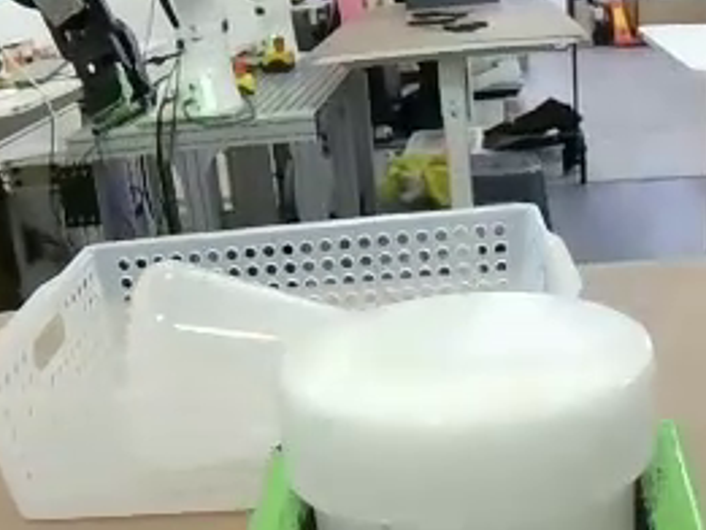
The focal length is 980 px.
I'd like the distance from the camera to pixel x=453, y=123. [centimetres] It's roughly 211.1 cm from the lens.
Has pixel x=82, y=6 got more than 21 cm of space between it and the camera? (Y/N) Y
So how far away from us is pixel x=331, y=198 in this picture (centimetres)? Pixel x=331, y=198 sits about 241.1 cm away.
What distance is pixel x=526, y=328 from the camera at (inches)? Close to 5.6 in.
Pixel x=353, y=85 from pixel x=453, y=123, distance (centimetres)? Around 71.1 cm.
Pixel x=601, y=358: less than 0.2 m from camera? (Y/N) Y
